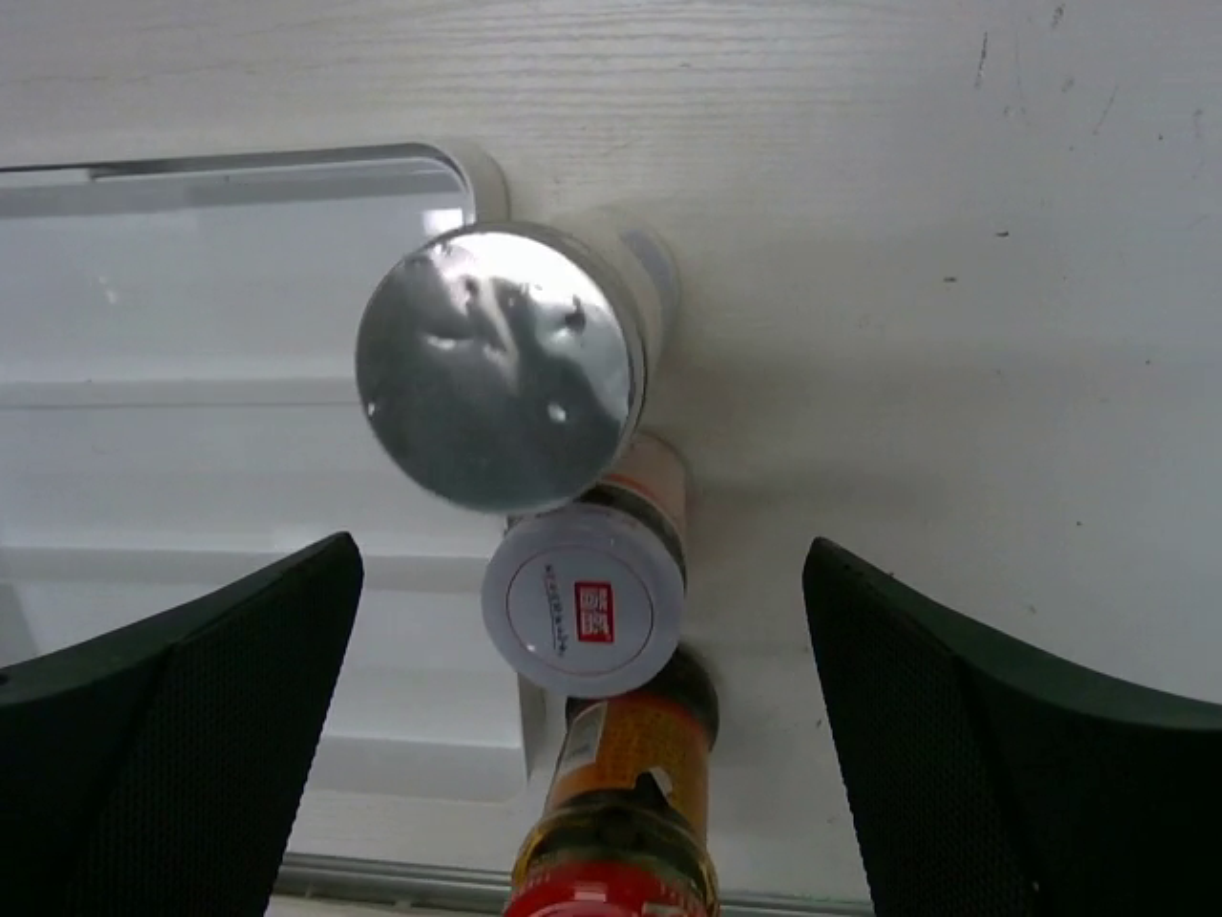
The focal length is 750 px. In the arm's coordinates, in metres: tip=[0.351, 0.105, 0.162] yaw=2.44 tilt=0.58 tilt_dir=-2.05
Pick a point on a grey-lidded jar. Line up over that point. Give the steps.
Grey-lidded jar: pixel (510, 339)
Where the gripper would land: (653, 390)
Gap right in the picture ≈ -0.015 m
Gap up in the picture ≈ 0.041 m
Picture right, in the arm's axes = (cos(yaw), sin(yaw)) = (cos(2.44), sin(2.44)) = (-0.764, 0.645)
Picture up, in the arm's axes = (-sin(yaw), cos(yaw)) = (-0.645, -0.764)
Move = gap right * picture right + gap up * picture up = -0.015 * (-0.764, 0.645) + 0.041 * (-0.645, -0.764) = (-0.015, -0.041) m
Goal = tip + move = (0.351, 0.105) + (-0.015, -0.041) = (0.336, 0.064) m
Length of the move = sqrt((-0.015)^2 + (-0.041)^2) = 0.044 m
Already lined up (within 0.02 m)? 0.044 >= 0.02, so no
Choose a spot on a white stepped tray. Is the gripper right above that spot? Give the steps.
White stepped tray: pixel (184, 438)
Where the gripper would land: (653, 390)
Gap right in the picture ≈ -0.202 m
Gap up in the picture ≈ -0.028 m
Picture right, in the arm's axes = (cos(yaw), sin(yaw)) = (cos(2.44), sin(2.44)) = (-0.764, 0.645)
Picture up, in the arm's axes = (-sin(yaw), cos(yaw)) = (-0.645, -0.764)
Move = gap right * picture right + gap up * picture up = -0.202 * (-0.764, 0.645) + (-0.028) * (-0.645, -0.764) = (0.172, -0.109) m
Goal = tip + move = (0.351, 0.105) + (0.172, -0.109) = (0.523, -0.004) m
Length of the move = sqrt(0.172^2 + (-0.109)^2) = 0.204 m
Lined up (within 0.02 m)? 0.204 >= 0.02, so no
